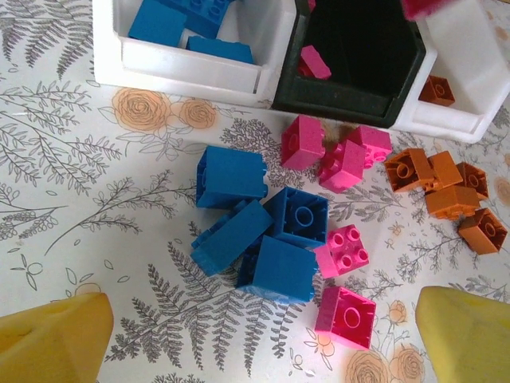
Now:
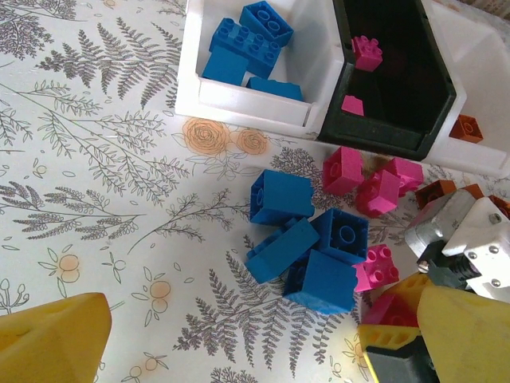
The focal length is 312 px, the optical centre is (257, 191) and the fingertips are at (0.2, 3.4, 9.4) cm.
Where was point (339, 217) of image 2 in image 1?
[294, 197]
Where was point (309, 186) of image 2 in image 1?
[261, 162]
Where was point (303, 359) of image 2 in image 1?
[259, 355]
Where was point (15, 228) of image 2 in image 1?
out of view
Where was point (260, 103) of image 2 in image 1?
[199, 67]
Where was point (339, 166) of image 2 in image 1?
[297, 138]
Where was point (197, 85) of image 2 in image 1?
[118, 47]
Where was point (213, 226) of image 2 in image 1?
[152, 214]
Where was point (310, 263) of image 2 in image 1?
[261, 252]
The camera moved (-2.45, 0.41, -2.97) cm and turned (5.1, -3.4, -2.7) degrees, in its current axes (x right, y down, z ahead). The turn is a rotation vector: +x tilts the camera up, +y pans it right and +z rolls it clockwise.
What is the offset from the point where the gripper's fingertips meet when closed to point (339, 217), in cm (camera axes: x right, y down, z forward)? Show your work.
Same point in image 1: (294, 197)
Lens distortion: small
Without the rotation = (294, 197) rotated by (-5.1, 3.4, 2.7) degrees = (312, 227)
Shift in x = 312 - 339 = -27 px
Pixels from centre = 312 - 257 = 55 px
Depth = (focal length * move right - pixels from centre * move ahead) / shift = (312 * (-2.45) - 55 * (-2.97)) / (-27) = (-764.4 - (-163.35)) / (-27) = -601.05 / (-27) = 22.3 cm
Right of the camera = (x - centre x) * depth / focal length = (339 - 257) * 22.3 / 312 = 5.9 cm
Down from the camera = (y - centre y) * depth / focal length = (217 - 191) * 22.3 / 312 = 1.9 cm
Offset = (right, down, depth) - fingertips = (5.9, 1.9, 22.3) - (0.2, 3.4, 9.4) = (5.7, -1.5, 12.9) cm
Between the fingers? no
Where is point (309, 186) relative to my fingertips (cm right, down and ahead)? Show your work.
Same point in image 1: (261, 162)
Lens distortion: small
Without the rotation = (261, 162) rotated by (-5.1, 3.4, 2.7) degrees = (280, 190)
Shift in x = 280 - 309 = -29 px
Pixels from centre = 280 - 257 = 23 px
Depth = (focal length * move right - pixels from centre * move ahead) / shift = (312 * (-2.45) - 23 * (-2.97)) / (-29) = (-764.4 - (-68.31)) / (-29) = -696.09 / (-29) = 24.0 cm
Right of the camera = (x - centre x) * depth / focal length = (309 - 257) * 24.0 / 312 = 4.0 cm
Down from the camera = (y - centre y) * depth / focal length = (186 - 191) * 24.0 / 312 = -0.4 cm
Offset = (right, down, depth) - fingertips = (4.0, -0.4, 24.0) - (0.2, 3.4, 9.4) = (3.8, -3.8, 14.6) cm
Between the fingers? no
